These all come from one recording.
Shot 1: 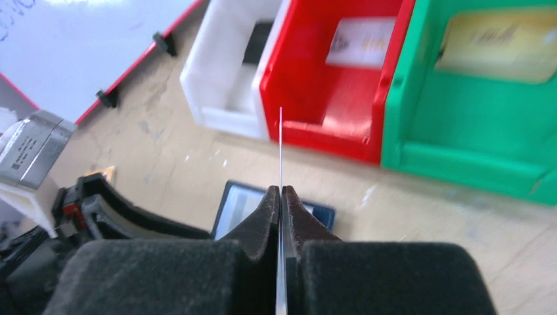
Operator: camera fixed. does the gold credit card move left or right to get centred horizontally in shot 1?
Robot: left
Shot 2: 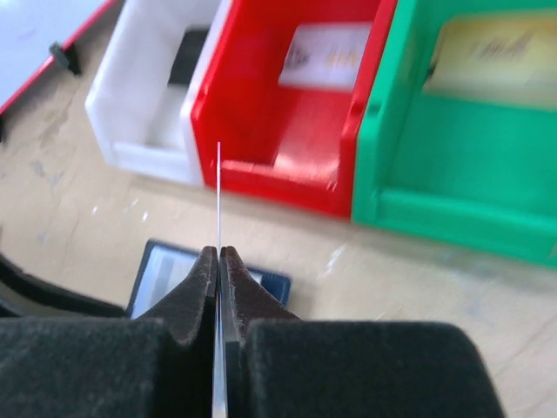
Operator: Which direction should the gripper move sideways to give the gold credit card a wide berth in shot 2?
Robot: left
